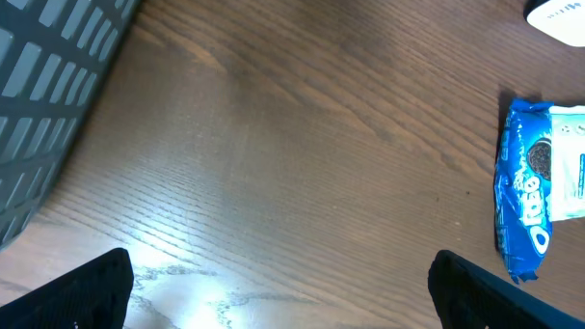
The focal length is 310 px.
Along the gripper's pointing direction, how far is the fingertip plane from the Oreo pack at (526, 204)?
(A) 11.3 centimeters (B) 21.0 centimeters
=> (B)
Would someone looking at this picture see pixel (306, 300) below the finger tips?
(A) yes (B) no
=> (A)
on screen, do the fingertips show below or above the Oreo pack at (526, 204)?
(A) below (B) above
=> (A)
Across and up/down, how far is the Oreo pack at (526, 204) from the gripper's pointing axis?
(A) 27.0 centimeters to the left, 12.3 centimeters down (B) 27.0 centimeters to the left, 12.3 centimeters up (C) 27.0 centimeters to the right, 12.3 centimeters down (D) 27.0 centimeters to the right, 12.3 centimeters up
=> (C)
